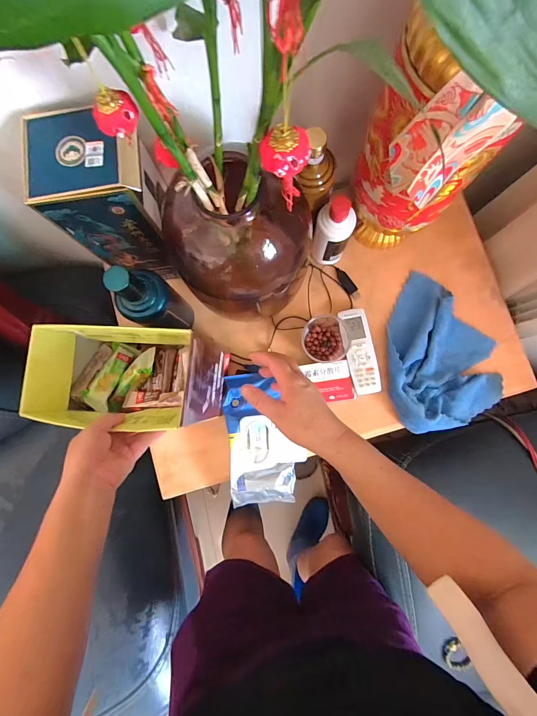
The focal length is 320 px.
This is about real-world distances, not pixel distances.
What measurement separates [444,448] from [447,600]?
47.4cm

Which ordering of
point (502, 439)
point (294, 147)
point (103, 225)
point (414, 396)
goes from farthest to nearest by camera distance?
point (502, 439), point (414, 396), point (103, 225), point (294, 147)

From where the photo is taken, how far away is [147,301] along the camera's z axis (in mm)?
462

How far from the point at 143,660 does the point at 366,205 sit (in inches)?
35.70

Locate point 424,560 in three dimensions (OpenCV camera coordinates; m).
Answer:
(0.145, 0.188, 0.295)

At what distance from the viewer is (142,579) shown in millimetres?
639

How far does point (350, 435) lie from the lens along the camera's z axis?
1.136 ft

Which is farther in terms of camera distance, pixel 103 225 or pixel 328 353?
pixel 328 353

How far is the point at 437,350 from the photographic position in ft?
1.915

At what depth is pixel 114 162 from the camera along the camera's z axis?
0.357m

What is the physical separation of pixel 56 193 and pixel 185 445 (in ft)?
1.396

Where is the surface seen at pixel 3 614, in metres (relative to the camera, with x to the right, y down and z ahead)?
(-0.229, 0.221, 0.275)

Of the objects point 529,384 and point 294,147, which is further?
point 529,384

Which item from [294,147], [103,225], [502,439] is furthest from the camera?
[502,439]

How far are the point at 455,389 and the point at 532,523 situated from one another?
291 mm

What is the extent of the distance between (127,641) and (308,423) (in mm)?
610

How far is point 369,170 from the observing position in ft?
1.462

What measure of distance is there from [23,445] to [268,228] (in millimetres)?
647

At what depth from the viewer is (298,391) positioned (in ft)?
1.181

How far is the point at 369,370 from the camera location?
0.582 meters

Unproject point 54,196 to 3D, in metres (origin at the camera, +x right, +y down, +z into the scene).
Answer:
(-0.242, -0.183, 0.359)

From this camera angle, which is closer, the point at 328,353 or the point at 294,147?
the point at 294,147

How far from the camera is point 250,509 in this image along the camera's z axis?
2.831 ft
